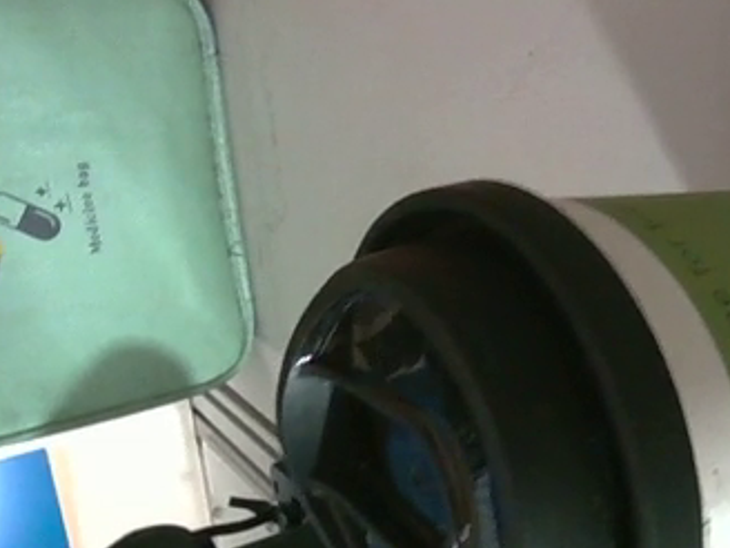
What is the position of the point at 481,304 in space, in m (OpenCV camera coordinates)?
(0.015, 0.004, 0.114)

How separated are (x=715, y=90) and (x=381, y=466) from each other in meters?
0.14

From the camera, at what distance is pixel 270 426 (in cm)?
61.3

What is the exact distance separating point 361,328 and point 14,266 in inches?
16.76

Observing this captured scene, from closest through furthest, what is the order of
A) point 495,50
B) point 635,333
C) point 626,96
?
point 635,333 → point 626,96 → point 495,50

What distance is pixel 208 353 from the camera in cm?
57.3

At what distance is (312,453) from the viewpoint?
0.15 metres

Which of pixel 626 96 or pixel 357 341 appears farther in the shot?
pixel 626 96

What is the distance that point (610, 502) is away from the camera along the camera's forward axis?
106 mm

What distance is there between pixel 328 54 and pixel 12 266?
22.2cm

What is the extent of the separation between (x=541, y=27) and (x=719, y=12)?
7.2 cm

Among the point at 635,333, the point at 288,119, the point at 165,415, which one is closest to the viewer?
the point at 635,333

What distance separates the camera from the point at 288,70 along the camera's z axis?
465 mm

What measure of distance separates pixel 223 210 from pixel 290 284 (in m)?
0.08

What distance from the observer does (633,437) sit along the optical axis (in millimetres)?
102

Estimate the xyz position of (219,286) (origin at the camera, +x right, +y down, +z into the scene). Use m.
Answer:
(-0.091, 0.009, 0.569)

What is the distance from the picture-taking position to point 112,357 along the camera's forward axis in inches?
21.37

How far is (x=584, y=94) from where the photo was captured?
26.6 cm

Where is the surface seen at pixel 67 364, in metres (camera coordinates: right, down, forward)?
(-0.173, 0.054, 0.531)

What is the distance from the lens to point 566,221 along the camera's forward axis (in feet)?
0.39

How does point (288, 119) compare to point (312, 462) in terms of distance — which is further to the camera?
point (288, 119)

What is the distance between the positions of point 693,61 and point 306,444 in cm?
14.8

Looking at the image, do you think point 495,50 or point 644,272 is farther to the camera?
point 495,50
